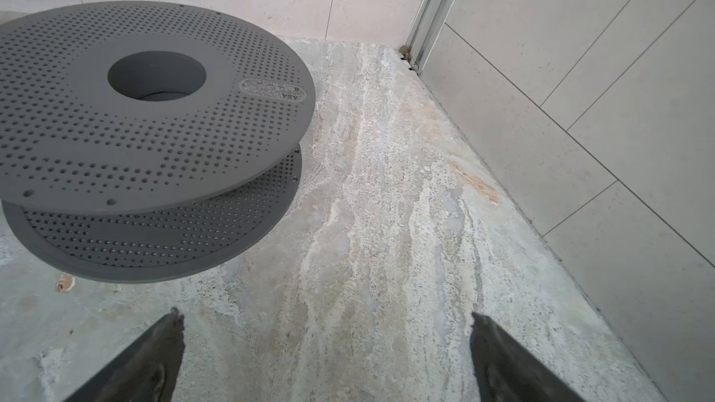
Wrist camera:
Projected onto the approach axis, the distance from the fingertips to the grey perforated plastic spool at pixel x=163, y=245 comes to 7.8 cm.
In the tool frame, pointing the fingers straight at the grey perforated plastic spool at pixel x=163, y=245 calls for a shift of 9.7 cm left and 3.2 cm down.
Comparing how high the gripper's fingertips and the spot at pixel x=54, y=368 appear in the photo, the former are higher.
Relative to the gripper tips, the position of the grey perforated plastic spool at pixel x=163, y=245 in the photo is higher.
